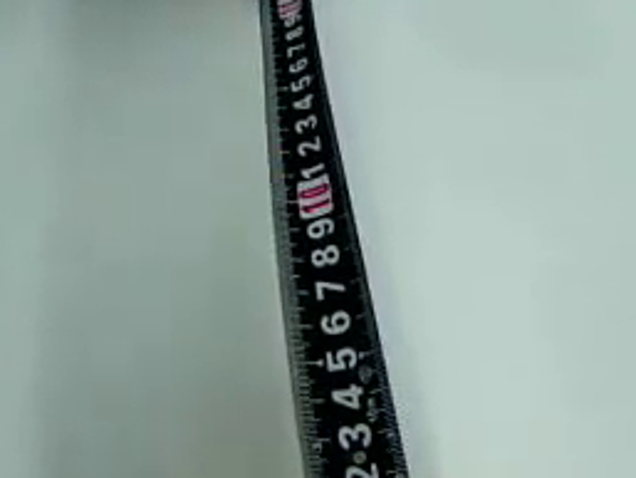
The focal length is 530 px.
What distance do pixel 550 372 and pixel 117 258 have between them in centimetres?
14.1

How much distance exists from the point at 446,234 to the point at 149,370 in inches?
3.92

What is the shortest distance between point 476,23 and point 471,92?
1.71 inches

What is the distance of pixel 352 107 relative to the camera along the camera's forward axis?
186mm

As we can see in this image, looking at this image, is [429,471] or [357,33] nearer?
[429,471]

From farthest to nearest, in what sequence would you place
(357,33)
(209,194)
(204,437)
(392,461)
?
(357,33), (209,194), (204,437), (392,461)

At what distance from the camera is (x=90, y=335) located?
0.156 m

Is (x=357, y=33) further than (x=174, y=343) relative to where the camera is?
Yes

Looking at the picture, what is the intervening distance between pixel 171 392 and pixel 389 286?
0.235ft

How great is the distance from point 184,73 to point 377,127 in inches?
3.39

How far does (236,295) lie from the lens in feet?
0.513

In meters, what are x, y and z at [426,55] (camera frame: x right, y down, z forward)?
(0.041, -0.073, 0.195)

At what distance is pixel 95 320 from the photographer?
158 mm

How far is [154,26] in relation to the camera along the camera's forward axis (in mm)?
225

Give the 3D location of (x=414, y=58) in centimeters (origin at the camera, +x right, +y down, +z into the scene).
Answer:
(3.6, -7.2, 19.5)

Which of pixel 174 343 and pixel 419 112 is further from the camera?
pixel 419 112

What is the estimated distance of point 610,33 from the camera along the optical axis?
197 millimetres

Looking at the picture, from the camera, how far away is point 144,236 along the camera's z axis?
0.171 metres

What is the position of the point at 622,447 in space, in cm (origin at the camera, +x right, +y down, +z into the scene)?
(8.5, 5.8, 12.1)

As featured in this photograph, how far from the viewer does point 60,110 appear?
0.680 feet

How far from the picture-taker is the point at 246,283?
158 millimetres

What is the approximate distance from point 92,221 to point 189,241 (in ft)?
0.134

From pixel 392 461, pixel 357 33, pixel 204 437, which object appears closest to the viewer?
pixel 392 461
